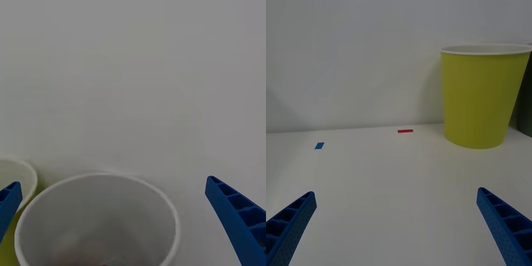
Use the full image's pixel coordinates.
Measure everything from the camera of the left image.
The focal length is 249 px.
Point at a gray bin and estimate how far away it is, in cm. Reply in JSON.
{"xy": [97, 240], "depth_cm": 42.2}
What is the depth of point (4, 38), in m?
0.398
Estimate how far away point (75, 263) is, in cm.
40.3
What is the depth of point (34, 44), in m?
0.385
